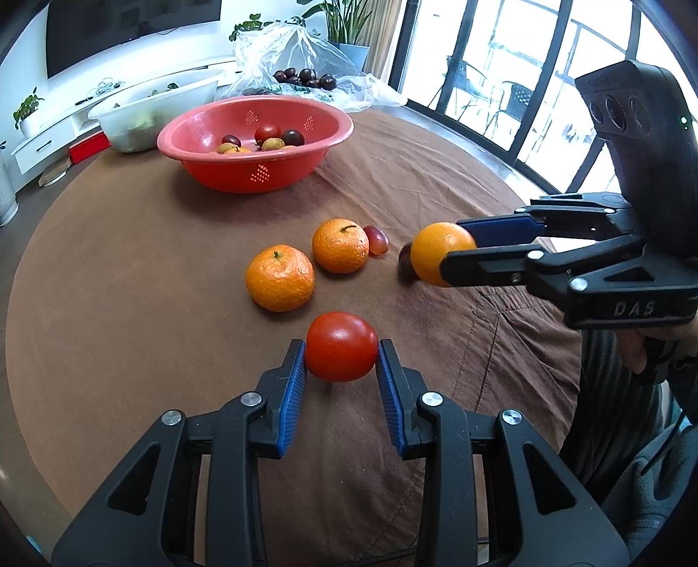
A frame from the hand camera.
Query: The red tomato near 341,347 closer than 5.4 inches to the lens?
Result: yep
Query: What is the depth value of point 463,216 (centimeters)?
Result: 26.1 centimeters
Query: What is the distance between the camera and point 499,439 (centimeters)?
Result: 5.8 centimeters
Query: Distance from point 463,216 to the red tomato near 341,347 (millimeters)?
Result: 224 millimeters
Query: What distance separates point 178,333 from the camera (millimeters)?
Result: 140 millimeters
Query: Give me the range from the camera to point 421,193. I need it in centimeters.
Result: 27.4 centimeters
